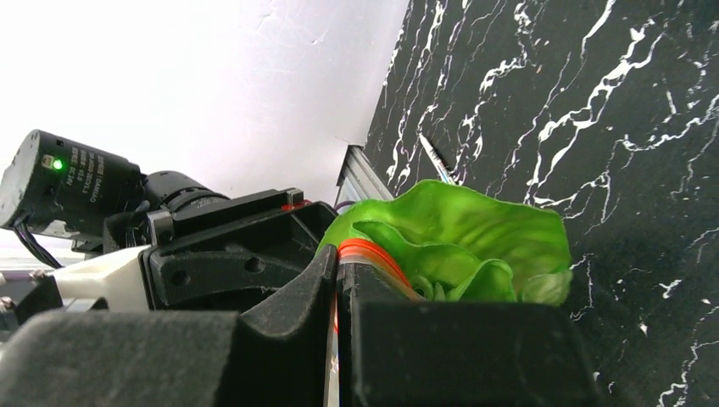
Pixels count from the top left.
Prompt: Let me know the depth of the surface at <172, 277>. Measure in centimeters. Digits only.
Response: 16.5

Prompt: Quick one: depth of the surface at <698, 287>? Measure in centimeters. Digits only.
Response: 23.2

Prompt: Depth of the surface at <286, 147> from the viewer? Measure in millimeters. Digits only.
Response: 689

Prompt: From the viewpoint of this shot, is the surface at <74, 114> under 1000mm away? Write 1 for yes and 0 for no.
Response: 1

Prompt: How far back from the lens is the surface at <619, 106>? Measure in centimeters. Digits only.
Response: 28.2

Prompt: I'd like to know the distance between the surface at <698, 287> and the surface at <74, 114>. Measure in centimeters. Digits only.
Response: 74.5

